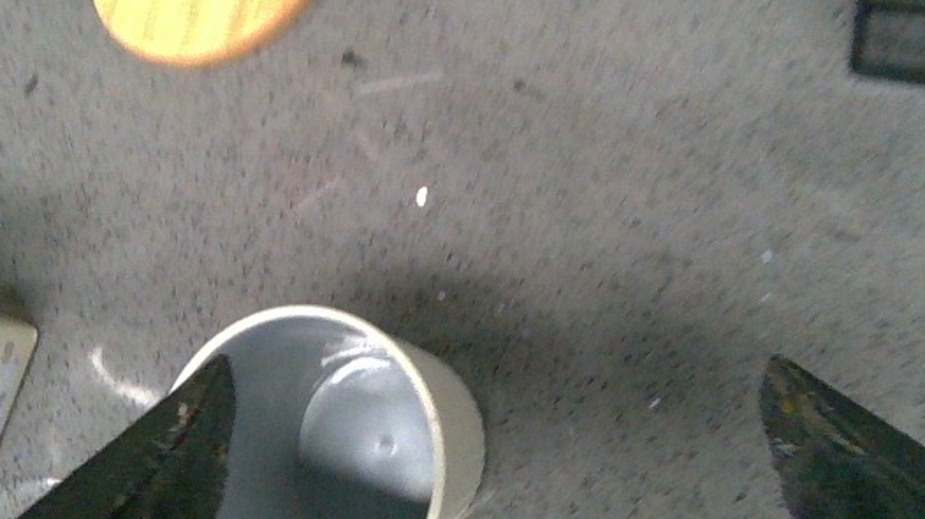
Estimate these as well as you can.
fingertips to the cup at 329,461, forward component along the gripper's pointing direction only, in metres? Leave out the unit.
0.106

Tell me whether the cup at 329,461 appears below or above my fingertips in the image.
below

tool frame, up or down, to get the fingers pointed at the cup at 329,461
down

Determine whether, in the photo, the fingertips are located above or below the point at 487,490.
above

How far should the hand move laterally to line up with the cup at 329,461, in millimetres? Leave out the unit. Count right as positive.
-45

